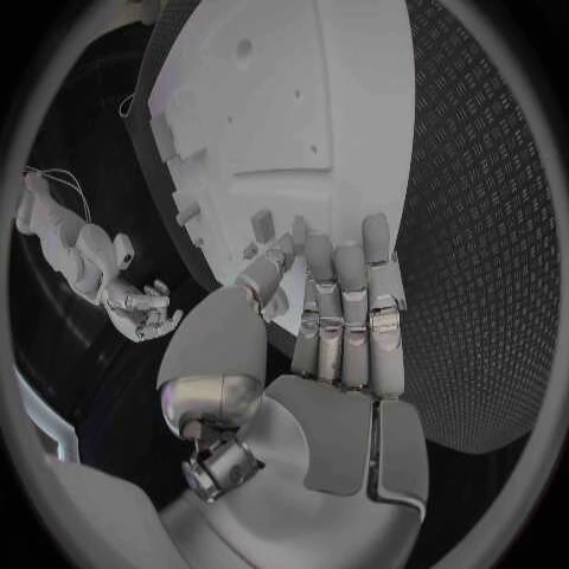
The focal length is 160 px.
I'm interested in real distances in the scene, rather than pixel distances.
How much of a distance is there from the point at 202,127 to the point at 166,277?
156.7 centimetres

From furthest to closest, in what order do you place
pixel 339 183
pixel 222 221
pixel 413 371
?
pixel 222 221 > pixel 413 371 > pixel 339 183

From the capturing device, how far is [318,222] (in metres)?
0.120

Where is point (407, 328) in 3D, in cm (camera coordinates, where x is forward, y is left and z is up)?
(13.1, -12.0, -3.7)

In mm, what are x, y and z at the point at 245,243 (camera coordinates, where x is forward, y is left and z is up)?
(210, 55, 43)

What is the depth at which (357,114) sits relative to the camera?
0.069 m

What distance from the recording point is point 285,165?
0.108 metres

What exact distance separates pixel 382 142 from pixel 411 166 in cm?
2.1

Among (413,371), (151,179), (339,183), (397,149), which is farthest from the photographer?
(151,179)

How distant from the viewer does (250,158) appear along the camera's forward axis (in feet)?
0.397

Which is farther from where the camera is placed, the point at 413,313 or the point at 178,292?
the point at 178,292

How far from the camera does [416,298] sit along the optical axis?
11.0 centimetres

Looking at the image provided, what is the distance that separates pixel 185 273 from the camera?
1.494 meters

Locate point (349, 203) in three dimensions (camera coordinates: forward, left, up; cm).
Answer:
(10.4, -4.4, 4.5)

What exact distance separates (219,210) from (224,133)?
94 mm

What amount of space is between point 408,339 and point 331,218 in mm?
129

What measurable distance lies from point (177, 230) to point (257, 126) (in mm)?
474

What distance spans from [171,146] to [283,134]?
0.192m

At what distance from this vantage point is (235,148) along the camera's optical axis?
0.124 meters

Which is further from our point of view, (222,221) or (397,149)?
(222,221)

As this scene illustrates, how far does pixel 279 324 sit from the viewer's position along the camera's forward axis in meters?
0.304

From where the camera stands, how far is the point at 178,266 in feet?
4.623

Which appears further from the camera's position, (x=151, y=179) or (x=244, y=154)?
(x=151, y=179)
